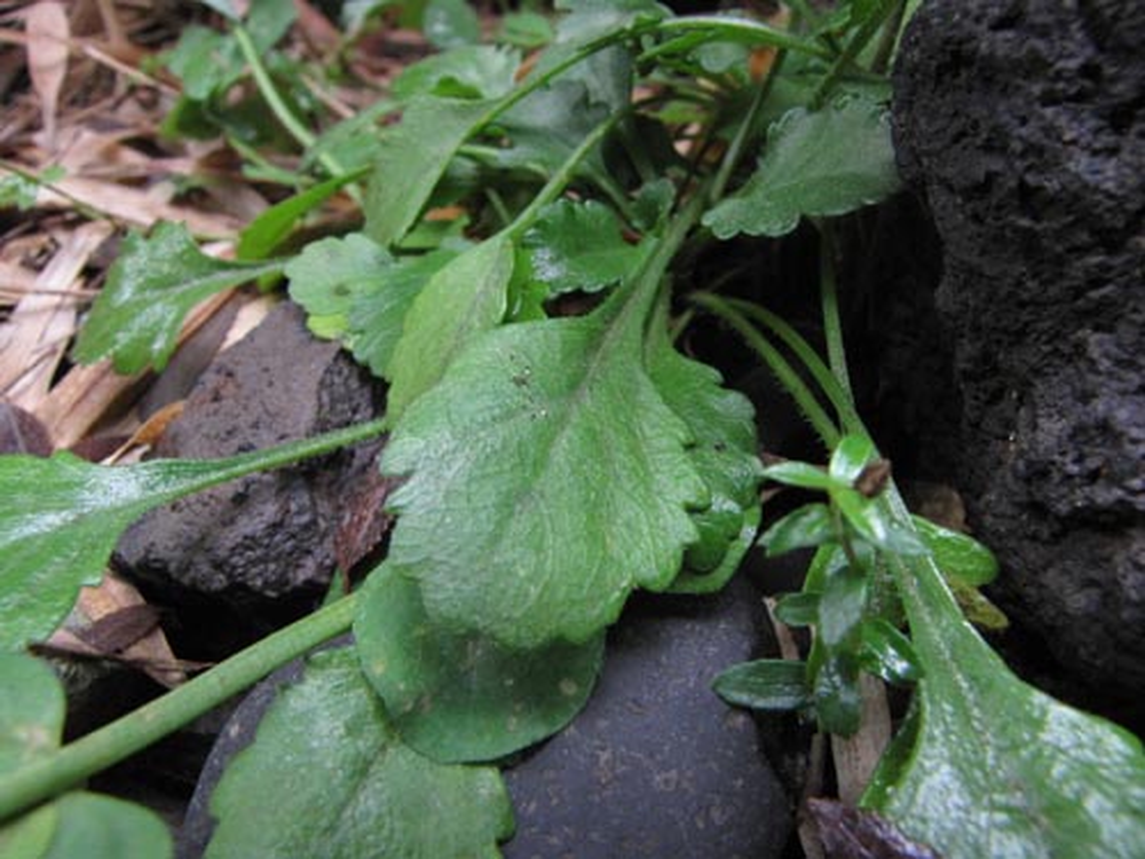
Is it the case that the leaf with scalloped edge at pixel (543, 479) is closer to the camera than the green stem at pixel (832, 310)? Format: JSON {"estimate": true}
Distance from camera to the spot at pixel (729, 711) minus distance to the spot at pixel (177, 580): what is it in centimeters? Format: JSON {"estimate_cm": -2.9}
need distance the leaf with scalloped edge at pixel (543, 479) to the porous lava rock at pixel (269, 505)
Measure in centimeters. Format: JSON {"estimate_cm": 5.2}
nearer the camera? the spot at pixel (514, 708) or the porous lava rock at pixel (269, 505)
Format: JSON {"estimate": "spot at pixel (514, 708)"}
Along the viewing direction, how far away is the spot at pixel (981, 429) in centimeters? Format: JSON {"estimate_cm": 20.0}
